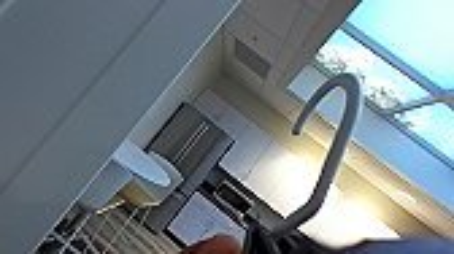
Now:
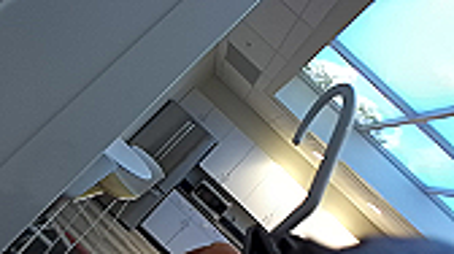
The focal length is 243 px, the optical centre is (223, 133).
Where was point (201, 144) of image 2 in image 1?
[218, 144]
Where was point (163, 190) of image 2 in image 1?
[185, 193]
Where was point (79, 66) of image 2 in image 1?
[60, 88]
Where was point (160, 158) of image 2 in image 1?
[178, 162]
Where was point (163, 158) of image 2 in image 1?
[181, 161]
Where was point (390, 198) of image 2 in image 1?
[423, 183]
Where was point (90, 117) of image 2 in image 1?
[75, 139]
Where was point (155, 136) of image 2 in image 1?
[172, 140]
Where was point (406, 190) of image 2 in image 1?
[440, 173]
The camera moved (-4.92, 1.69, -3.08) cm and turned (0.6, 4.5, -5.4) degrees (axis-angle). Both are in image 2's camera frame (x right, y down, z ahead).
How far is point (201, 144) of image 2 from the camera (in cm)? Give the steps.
In image 1: (218, 144)
Lens distortion: small
With the camera's turn undone = (218, 144) rotated by (-0.6, -4.5, 5.4) degrees = (198, 145)
Disparity in x = 198 - 201 = -3 px, too small to triangulate
Depth by eye ≈ 374.8 cm
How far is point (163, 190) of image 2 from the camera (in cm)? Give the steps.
In image 1: (185, 193)
Lens distortion: small
With the camera's turn undone = (185, 193) rotated by (-0.6, -4.5, 5.4) degrees = (159, 192)
Disparity in x = 159 - 163 = -4 px, too small to triangulate
Depth by eye ≈ 361.1 cm
